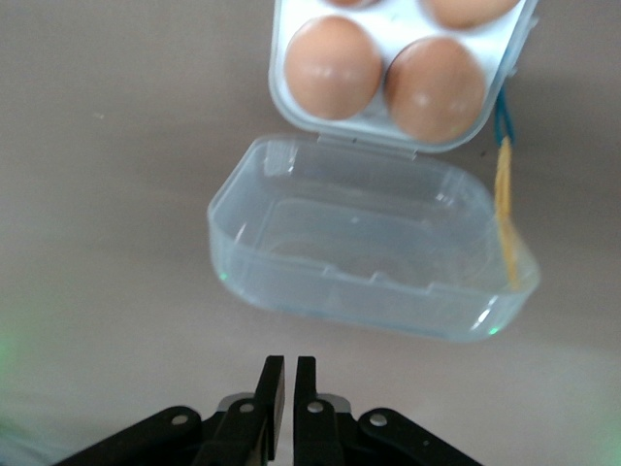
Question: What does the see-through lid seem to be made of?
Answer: Clear plastic

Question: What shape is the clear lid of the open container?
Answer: It is a rectangle with rounded corners.

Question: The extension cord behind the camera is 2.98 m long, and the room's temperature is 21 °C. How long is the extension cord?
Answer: 2.98 m

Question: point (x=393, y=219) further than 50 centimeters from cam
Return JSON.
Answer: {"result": false}

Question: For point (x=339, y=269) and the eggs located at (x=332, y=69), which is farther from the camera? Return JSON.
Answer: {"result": "point (x=339, y=269)"}

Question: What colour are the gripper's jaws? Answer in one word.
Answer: Black

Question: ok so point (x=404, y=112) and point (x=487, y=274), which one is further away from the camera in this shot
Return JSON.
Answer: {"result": "point (x=487, y=274)"}

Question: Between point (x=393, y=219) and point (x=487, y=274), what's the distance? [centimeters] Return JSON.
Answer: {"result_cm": 6.5}

